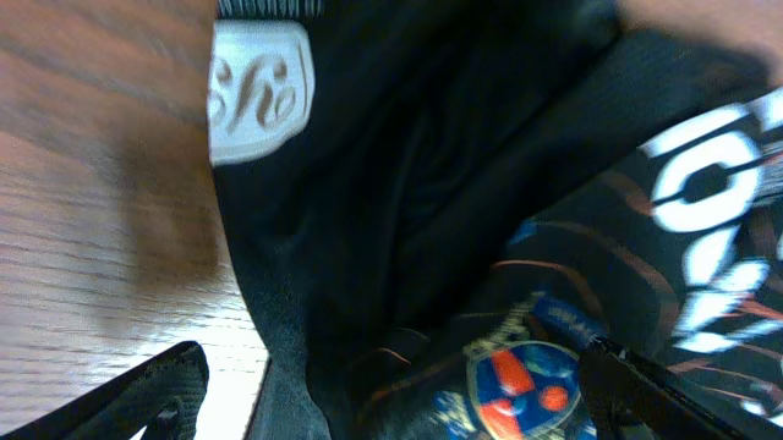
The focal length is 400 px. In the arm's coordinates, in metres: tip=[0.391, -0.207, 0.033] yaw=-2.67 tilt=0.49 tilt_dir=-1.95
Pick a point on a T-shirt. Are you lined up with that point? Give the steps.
T-shirt: at (444, 254)
Where the gripper would land: (350, 311)
Gap right in the image ≈ 0.031 m
Gap up in the image ≈ 0.018 m
Image right, in the arm's axes = (cos(yaw), sin(yaw)) = (cos(-2.67), sin(-2.67)) = (-0.891, -0.454)
Image up, in the arm's axes = (-sin(yaw), cos(yaw)) = (0.454, -0.891)
Move = gap right × image right + gap up × image up = 0.031 × (-0.891, -0.454) + 0.018 × (0.454, -0.891) = (-0.019, -0.030) m
Goal = tip + move = (0.391, -0.207) + (-0.019, -0.030) = (0.372, -0.237) m
Distance to move = √((-0.019)² + (-0.030)²) = 0.036 m
Lined up (within 0.02 m)? 0.036 ≥ 0.02, so no
